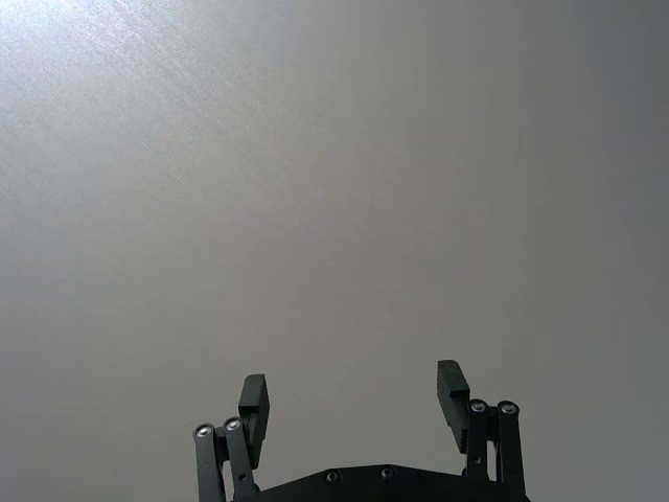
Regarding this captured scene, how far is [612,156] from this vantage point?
0.36 m

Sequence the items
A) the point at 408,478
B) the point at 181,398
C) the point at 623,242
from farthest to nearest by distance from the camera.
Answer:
1. the point at 623,242
2. the point at 181,398
3. the point at 408,478

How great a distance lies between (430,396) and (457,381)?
0.624 feet

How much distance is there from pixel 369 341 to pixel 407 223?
10.3 centimetres

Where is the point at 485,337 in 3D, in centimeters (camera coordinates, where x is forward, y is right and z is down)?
(34.4, 12.5, 7.7)

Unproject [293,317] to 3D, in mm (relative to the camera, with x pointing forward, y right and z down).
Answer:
(337, -35, 59)

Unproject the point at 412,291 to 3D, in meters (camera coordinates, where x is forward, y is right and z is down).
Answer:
(0.344, 0.063, 0.039)

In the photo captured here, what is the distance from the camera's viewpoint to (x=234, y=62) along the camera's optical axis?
34.9 cm

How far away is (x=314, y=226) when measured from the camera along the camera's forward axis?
0.34 meters

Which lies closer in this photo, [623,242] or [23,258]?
[23,258]

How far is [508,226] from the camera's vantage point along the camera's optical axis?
352mm

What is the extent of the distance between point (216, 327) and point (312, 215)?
120 mm

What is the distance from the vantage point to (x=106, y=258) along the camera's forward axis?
332 mm

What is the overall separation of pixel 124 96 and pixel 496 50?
323 mm

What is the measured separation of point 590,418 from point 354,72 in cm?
35.5

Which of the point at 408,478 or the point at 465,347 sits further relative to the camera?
the point at 465,347

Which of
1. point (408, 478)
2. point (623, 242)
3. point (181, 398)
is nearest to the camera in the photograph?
point (408, 478)

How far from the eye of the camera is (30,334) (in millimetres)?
325

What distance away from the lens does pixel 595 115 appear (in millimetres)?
363

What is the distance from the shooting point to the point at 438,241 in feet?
1.14

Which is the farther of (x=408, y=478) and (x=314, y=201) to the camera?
(x=314, y=201)

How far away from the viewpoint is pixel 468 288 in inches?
13.63

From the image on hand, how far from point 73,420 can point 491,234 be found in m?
0.37
